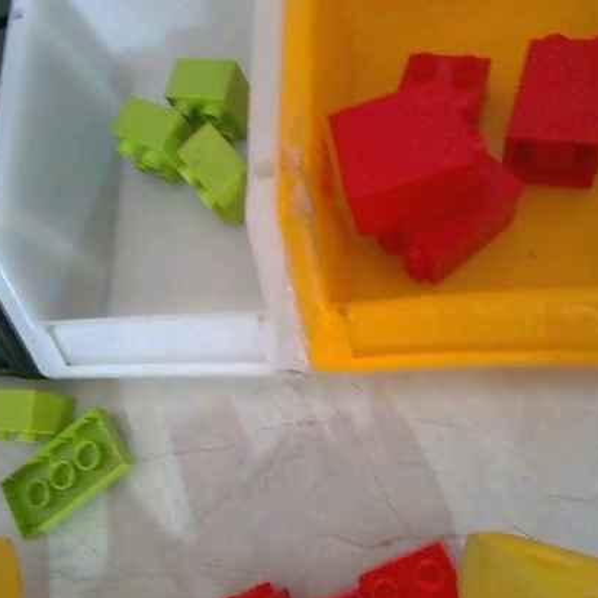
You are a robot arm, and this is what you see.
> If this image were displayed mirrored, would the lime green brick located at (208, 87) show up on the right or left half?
Right
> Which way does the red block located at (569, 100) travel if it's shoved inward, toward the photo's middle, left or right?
Left
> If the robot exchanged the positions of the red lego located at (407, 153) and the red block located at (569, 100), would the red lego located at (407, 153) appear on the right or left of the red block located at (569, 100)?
Right
